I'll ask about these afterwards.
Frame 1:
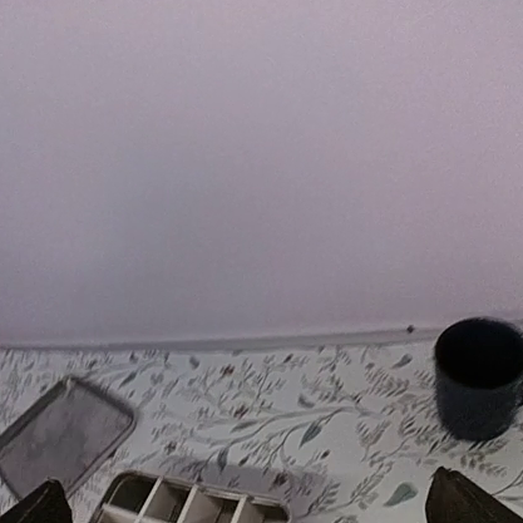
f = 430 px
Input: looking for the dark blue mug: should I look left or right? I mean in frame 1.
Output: Right.
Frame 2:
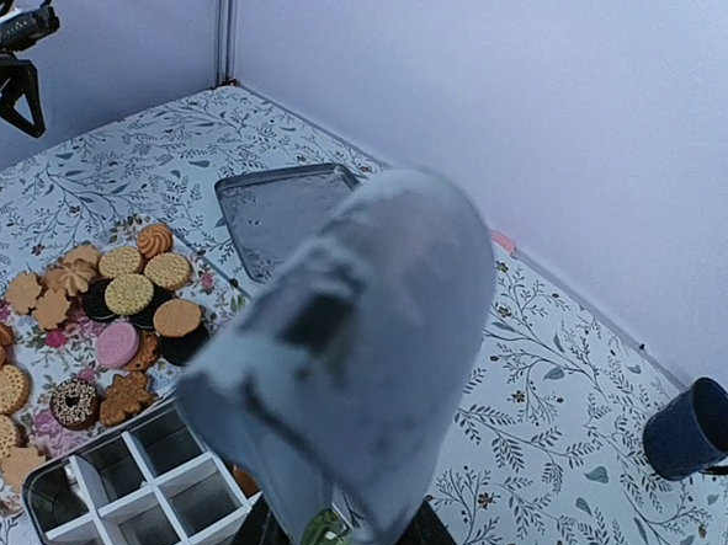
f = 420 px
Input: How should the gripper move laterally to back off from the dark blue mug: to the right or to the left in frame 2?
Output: Left.
